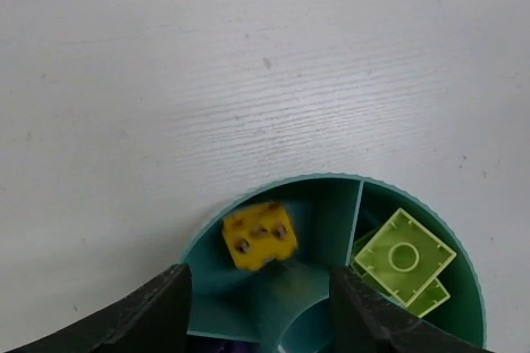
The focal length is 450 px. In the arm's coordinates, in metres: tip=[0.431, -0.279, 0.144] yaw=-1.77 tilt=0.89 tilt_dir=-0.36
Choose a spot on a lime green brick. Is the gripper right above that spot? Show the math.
Lime green brick: at (403, 257)
Spot straight below the gripper: (235, 257)
Gap right in the picture ≈ 0.071 m
Gap up in the picture ≈ 0.001 m
Picture right, in the arm's axes = (cos(yaw), sin(yaw)) = (cos(-1.77), sin(-1.77)) = (-0.198, -0.980)
Picture up, in the arm's axes = (-sin(yaw), cos(yaw)) = (0.980, -0.198)
Move = gap right × picture right + gap up × picture up = 0.071 × (-0.198, -0.980) + 0.001 × (0.980, -0.198) = (-0.013, -0.070) m
New position = tip + move = (0.431, -0.279) + (-0.013, -0.070) = (0.418, -0.349) m
Distance to move = √((-0.013)² + (-0.070)²) = 0.071 m
Lined up (within 0.02 m)? 0.071 ≥ 0.02, so no
